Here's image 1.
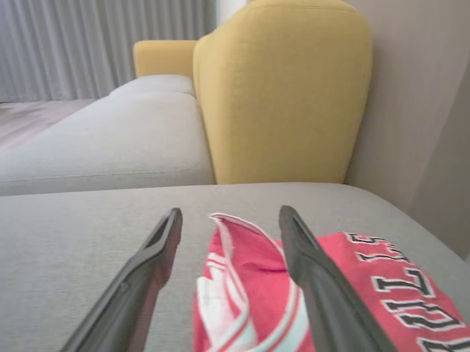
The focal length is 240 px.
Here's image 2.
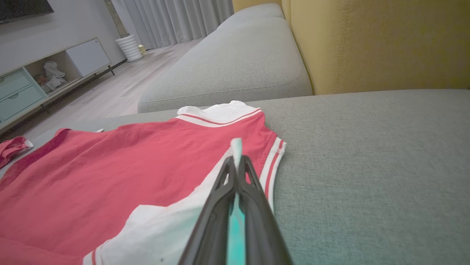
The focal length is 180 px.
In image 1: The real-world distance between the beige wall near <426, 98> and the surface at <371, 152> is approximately 14.3 cm.
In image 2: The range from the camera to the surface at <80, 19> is 237.8 cm.
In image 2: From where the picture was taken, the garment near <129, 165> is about 24.2 cm away.
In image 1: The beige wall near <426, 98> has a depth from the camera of 40.5 cm.
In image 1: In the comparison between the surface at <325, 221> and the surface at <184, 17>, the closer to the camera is the surface at <325, 221>.
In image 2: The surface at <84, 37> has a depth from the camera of 243.3 cm.
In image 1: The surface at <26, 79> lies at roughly 314.7 cm from the camera.
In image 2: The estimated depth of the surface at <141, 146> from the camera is 26.9 cm.
